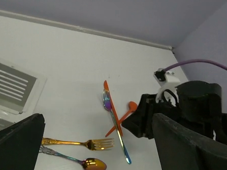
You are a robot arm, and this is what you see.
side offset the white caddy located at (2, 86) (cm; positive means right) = -18.4
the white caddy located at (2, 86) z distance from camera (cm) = 36.6
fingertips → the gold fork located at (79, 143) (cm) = 32.5
